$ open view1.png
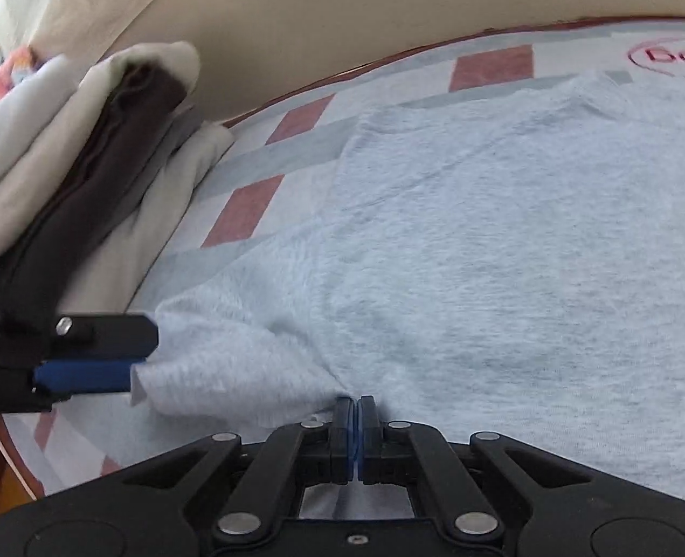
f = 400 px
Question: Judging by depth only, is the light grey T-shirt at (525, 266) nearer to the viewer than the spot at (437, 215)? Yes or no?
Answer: yes

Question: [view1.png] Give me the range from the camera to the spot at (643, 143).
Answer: Somewhere near 0.148 m.

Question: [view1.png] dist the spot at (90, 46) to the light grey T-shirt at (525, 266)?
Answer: They're about 0.660 m apart.

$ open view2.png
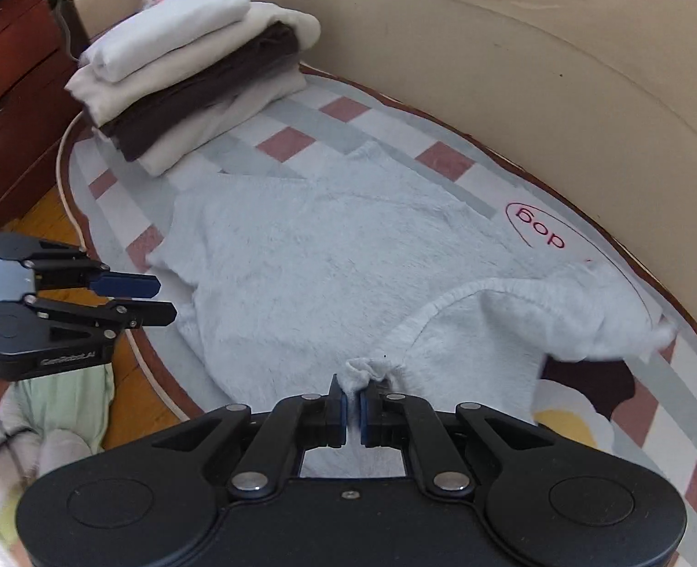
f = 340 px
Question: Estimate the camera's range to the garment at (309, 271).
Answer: I'd estimate 0.361 m.

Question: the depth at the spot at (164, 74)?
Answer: Looks like 0.347 m.

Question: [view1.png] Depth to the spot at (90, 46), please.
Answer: Estimated at 0.448 m.

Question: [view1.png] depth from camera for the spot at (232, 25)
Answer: It's about 0.391 m away.

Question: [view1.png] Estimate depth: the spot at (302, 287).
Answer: Maybe 0.205 m.

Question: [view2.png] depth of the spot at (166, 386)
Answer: Its depth is about 0.316 m.

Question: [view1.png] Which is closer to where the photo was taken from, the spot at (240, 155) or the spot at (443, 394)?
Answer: Should be the spot at (443, 394).

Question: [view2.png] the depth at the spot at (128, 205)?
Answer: 0.446 m, roughly.

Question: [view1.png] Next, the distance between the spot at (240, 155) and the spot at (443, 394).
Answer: ~0.358 m

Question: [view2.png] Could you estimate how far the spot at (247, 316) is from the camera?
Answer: I'd estimate 0.338 m.

